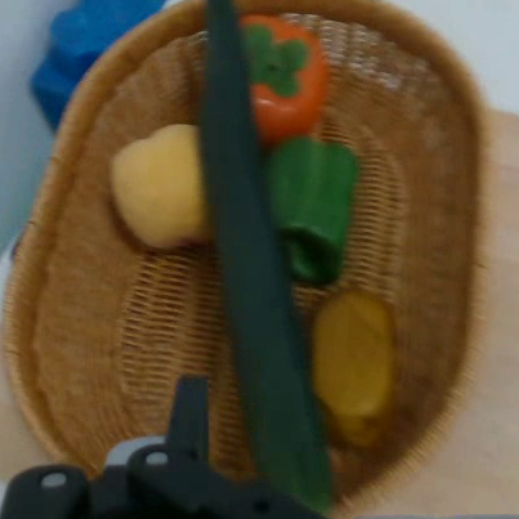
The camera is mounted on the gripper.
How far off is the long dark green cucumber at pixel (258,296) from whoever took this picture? 397 millimeters
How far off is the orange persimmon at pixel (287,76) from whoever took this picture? 503 millimeters
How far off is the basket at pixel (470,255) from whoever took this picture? 438 millimeters
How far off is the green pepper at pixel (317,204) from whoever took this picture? 460 millimeters
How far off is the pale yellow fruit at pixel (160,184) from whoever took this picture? 463 millimeters
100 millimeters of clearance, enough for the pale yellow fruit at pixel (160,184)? yes
